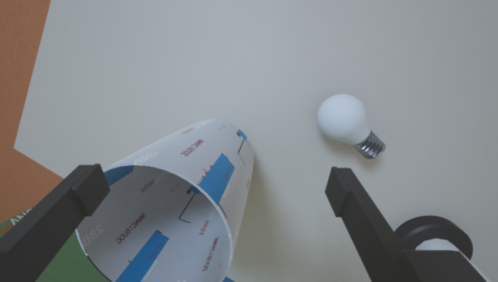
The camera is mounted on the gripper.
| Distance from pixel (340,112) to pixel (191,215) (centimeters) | 20.4 centimeters |
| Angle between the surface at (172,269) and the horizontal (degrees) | 90° |
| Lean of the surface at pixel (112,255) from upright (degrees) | 0° |
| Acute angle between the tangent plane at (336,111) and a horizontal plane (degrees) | 35° |
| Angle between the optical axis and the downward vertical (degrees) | 18° |
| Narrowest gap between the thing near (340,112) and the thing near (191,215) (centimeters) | 8.5 centimeters |
